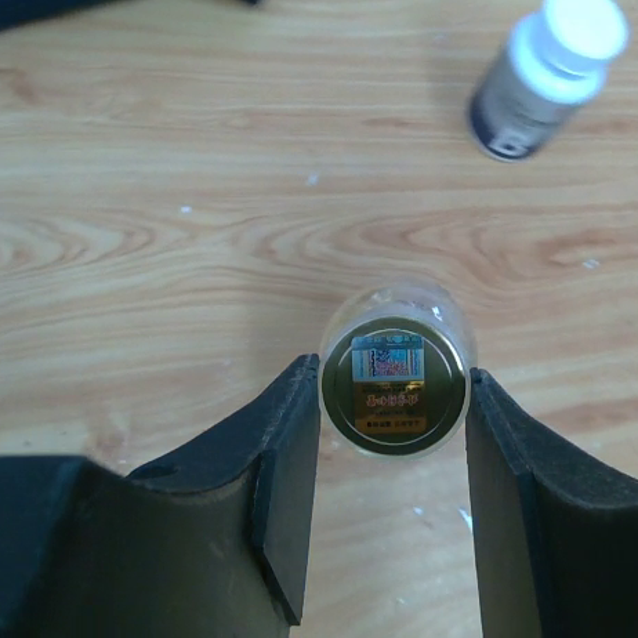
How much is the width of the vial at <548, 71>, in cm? 4.7 cm
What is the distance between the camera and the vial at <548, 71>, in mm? 247 mm
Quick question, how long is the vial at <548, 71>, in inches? 3.6 in
